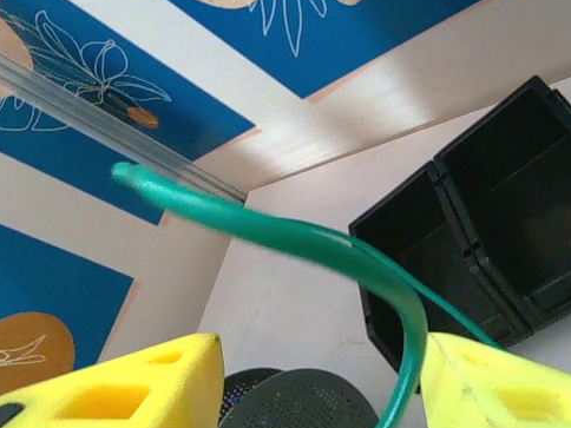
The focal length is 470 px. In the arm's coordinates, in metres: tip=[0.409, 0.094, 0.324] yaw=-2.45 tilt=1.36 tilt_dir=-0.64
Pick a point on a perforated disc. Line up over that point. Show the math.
Perforated disc: pixel (295, 427)
Where the gripper would land: below the image
Error right in the image ≈ -0.225 m
Error up in the image ≈ 0.080 m
Image right, in the arm's axes = (cos(yaw), sin(yaw)) = (cos(-2.45), sin(-2.45)) = (-0.770, -0.638)
Image up, in the arm's axes = (-sin(yaw), cos(yaw)) = (0.638, -0.770)
Move = error right * image right + error up * image up = -0.225 * (-0.770, -0.638) + 0.080 * (0.638, -0.770) = (0.224, 0.082) m
Goal = tip + move = (0.409, 0.094) + (0.224, 0.082) = (0.633, 0.176) m
Distance to move = sqrt(0.224^2 + 0.082^2) = 0.239 m
Lined up already (within 0.02 m)? 0.239 >= 0.02, so no
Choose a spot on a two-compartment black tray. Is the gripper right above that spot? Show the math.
Two-compartment black tray: pixel (543, 203)
Where the gripper would land: below the image
Error right in the image ≈ -0.021 m
Error up in the image ≈ 0.256 m
Image right, in the arm's axes = (cos(yaw), sin(yaw)) = (cos(-2.45), sin(-2.45)) = (-0.770, -0.638)
Image up, in the arm's axes = (-sin(yaw), cos(yaw)) = (0.638, -0.770)
Move = error right * image right + error up * image up = -0.021 * (-0.770, -0.638) + 0.256 * (0.638, -0.770) = (0.179, -0.184) m
Goal = tip + move = (0.409, 0.094) + (0.179, -0.184) = (0.588, -0.090) m
Distance to move = sqrt(0.179^2 + (-0.184)^2) = 0.257 m
Lined up (within 0.02 m)? 0.257 >= 0.02, so no
